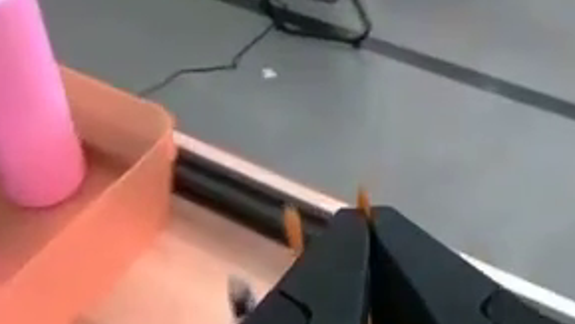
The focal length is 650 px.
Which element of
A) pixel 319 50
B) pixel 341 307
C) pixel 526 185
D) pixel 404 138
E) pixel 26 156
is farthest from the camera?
pixel 319 50

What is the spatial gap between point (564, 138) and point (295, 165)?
698 millimetres

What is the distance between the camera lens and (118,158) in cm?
38.5

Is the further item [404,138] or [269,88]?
[269,88]

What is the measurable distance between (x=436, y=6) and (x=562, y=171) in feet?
2.465

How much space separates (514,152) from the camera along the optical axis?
1.593 meters

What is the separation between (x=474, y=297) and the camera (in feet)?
0.235

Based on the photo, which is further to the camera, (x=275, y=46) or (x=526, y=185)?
(x=275, y=46)

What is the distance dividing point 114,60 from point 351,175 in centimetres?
78.3

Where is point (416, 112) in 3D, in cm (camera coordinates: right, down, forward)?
(34.4, -13.3, 169.1)

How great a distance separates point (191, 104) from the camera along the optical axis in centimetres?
171.4

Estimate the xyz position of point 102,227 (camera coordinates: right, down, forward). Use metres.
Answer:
(-0.086, 0.030, 0.308)

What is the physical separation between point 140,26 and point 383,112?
2.629ft

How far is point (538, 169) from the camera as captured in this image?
5.086ft

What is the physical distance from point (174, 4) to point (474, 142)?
103.9 centimetres

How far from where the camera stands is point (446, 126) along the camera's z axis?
165.5 cm

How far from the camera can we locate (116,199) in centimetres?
30.8

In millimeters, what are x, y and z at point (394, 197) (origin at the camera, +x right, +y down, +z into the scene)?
(250, 81, 1490)

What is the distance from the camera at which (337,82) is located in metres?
1.776

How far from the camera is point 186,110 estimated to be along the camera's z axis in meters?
1.695

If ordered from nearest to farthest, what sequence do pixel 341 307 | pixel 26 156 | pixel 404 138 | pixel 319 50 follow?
pixel 341 307
pixel 26 156
pixel 404 138
pixel 319 50

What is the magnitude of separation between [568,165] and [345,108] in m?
0.576

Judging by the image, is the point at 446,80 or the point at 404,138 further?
the point at 446,80
